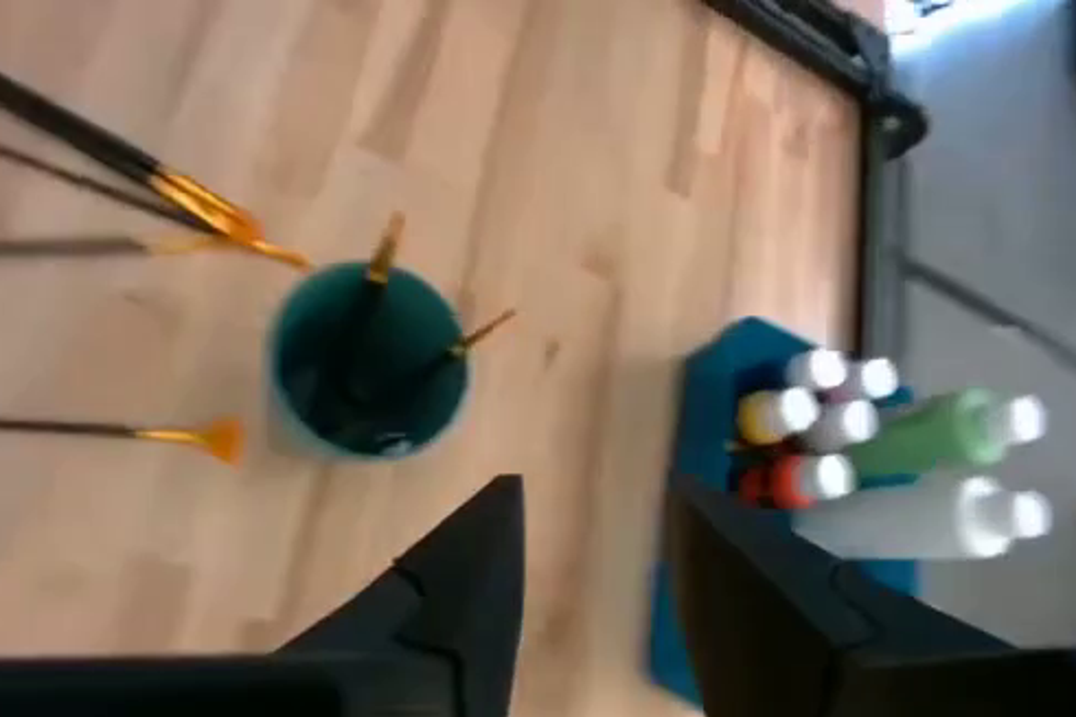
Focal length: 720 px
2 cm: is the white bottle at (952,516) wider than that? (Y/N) Y.
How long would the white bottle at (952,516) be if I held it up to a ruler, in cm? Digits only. 16.1
